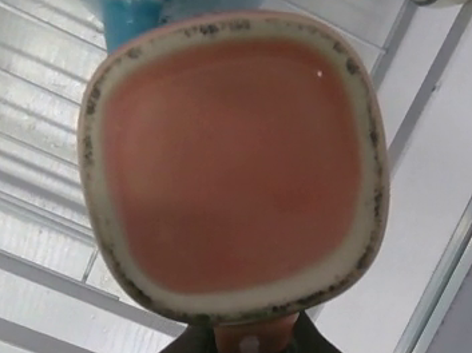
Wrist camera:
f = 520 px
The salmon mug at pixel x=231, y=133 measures 2 inches across.
